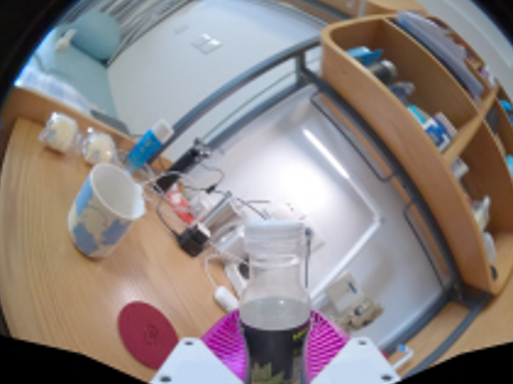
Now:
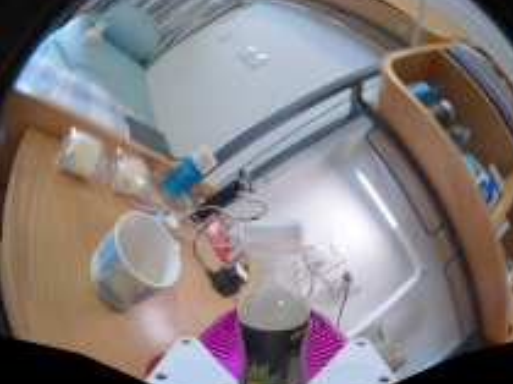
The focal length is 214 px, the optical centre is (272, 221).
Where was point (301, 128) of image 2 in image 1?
[252, 100]
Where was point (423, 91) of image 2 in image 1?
[363, 54]
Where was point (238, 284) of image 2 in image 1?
[202, 243]
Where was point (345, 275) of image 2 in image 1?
[306, 230]
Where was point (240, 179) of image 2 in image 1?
[196, 146]
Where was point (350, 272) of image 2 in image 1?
[311, 227]
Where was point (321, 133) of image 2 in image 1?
[270, 102]
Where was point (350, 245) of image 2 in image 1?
[307, 201]
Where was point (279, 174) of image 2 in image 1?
[234, 144]
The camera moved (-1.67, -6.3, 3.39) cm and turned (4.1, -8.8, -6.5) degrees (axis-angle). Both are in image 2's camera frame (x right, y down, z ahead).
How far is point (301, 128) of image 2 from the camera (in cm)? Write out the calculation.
Match in image 1: (252, 100)
Lens distortion: too large to triangulate
Depth by eye ≈ 61.2 cm
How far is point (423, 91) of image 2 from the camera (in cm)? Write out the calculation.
Match in image 1: (363, 54)
Lens distortion: too large to triangulate
Depth by eye ≈ 31.6 cm
